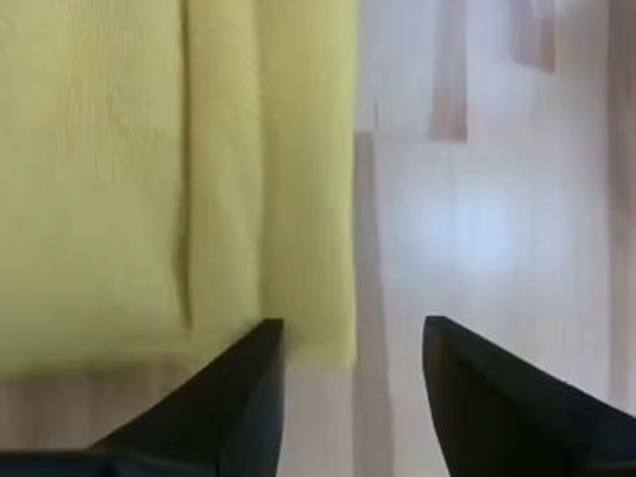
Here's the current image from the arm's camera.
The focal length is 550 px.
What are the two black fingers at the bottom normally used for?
They are normally used for gripping and picking up objects.

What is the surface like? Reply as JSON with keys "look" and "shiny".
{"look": "light wood-look planks", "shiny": true}

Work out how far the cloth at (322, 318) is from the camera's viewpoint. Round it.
12 centimetres.

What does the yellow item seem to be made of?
It seems to be made of soft fabric.

